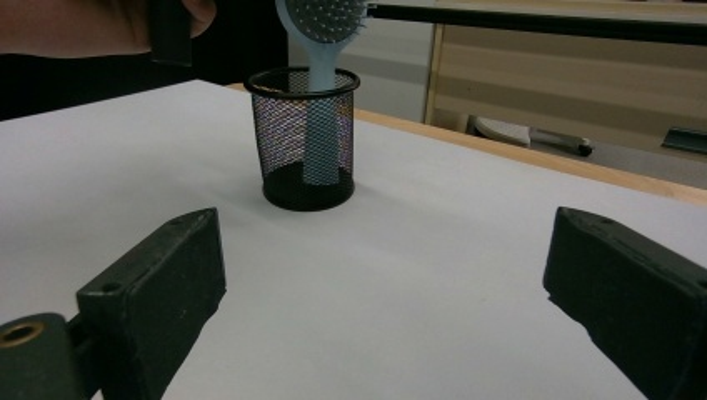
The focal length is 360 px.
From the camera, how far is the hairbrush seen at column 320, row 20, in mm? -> 265 mm
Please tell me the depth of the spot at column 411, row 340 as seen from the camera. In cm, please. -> 19.5 cm
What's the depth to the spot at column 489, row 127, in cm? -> 190.2 cm
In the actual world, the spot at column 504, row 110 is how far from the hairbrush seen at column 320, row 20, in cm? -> 129.5 cm
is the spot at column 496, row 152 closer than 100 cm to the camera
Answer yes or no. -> yes
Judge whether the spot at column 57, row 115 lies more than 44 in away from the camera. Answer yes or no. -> no
